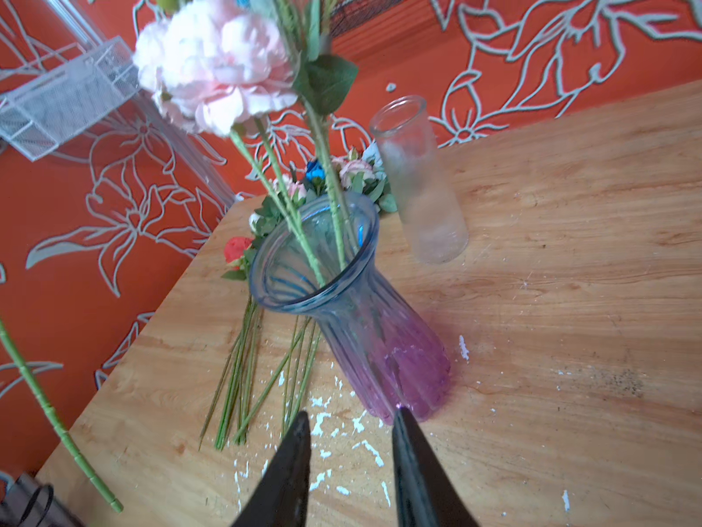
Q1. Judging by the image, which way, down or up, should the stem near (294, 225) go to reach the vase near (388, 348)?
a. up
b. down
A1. b

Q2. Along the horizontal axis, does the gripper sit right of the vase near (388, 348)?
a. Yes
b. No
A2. b

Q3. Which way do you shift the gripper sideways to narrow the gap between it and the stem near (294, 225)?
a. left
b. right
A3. a

